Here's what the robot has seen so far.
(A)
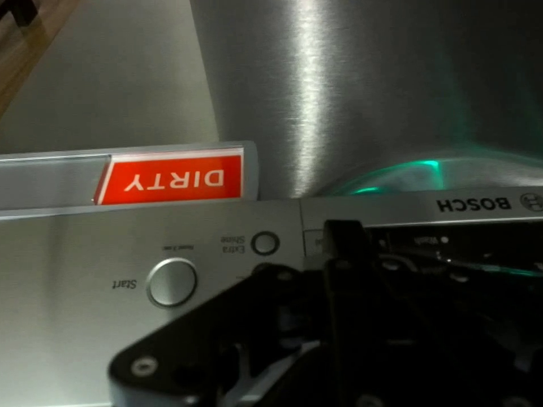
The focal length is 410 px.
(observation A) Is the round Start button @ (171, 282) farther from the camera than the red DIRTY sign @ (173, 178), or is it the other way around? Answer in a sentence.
The more distant is the red DIRTY sign.

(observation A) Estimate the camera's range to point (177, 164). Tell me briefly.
24.0 centimetres or so.

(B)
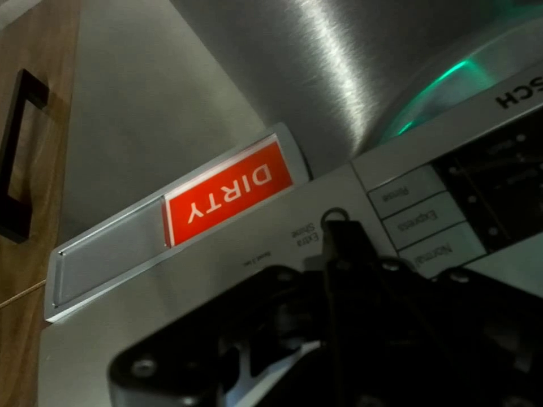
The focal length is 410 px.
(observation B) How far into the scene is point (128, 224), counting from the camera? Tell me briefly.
About 25.4 centimetres.

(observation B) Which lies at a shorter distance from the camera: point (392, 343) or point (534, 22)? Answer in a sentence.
The closer one is point (392, 343).

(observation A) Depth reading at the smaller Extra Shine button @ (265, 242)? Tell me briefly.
Close to 19.1 centimetres.

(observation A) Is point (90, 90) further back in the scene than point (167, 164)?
yes

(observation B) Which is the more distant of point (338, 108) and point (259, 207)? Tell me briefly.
Looks like point (338, 108).

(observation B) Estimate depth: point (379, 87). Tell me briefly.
Roughly 23.4 centimetres.

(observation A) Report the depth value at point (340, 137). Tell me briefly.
26.3 centimetres, roughly.

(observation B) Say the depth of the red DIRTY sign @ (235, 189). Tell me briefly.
Around 23.1 centimetres.

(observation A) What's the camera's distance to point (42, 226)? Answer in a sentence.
The camera is 20.6 centimetres from point (42, 226).

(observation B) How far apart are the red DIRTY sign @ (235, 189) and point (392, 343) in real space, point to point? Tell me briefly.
Just about 15.0 centimetres.

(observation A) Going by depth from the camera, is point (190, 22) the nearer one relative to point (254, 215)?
no

